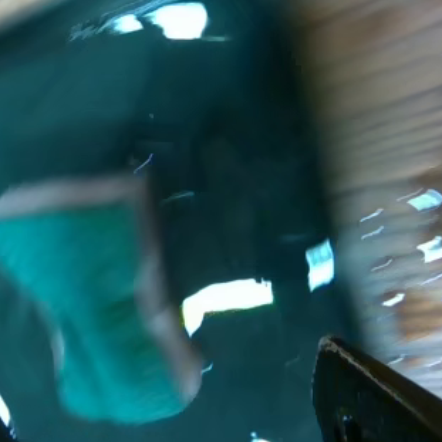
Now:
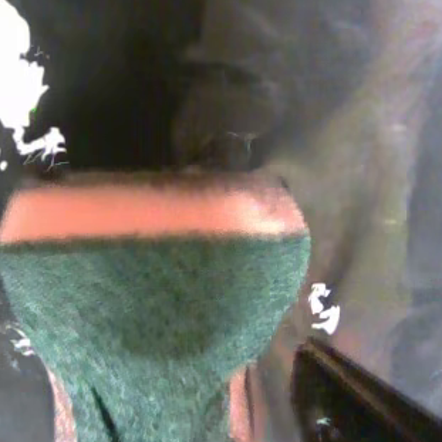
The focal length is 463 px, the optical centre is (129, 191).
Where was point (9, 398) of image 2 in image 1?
[48, 335]
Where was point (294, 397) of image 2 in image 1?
on the gripper
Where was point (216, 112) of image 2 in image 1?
[111, 161]
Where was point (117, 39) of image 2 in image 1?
[48, 130]
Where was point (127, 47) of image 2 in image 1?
[54, 133]
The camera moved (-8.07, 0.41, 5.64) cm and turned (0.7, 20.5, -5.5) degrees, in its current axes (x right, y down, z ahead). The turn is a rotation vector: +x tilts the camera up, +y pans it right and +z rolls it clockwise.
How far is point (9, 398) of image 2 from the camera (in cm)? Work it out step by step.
Same point in image 1: (48, 335)
Lens distortion: small
With the camera's turn undone = (48, 335) rotated by (-0.7, -20.5, 5.5) degrees = (-160, 345)
Parallax in x = -160 - 9 = -169 px
Pixels from centre = -160 - 129 = -289 px
Depth = (focal length * move right - pixels from centre * move ahead) / parallax = (463 * (-8.07) - (-289) * 5.64) / (-169) = (-3736.41 - (-1629.96)) / (-169) = -2106.45 / (-169) = 12.5 cm
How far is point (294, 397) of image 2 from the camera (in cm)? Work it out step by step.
Same point in image 1: it moves with the camera, so can't triangulate
Depth ~ 9.4 cm
